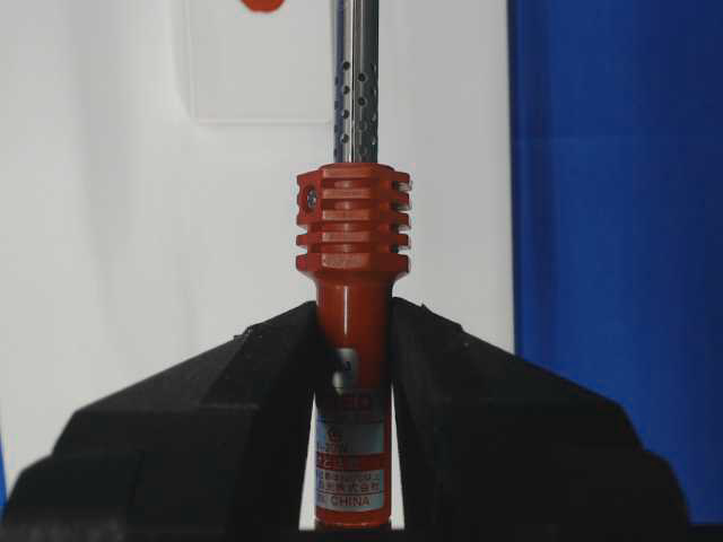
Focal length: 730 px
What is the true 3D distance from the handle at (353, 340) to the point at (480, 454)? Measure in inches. Around 2.9 inches.
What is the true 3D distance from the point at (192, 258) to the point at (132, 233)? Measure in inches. Around 1.0 inches.
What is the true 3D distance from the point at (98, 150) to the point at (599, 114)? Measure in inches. Around 8.8 inches.
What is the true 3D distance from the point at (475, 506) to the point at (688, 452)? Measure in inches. Around 13.8 inches.
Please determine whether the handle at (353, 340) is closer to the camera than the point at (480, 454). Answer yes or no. no
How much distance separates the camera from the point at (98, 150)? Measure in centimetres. Roughly 28.9 centimetres from the viewpoint.
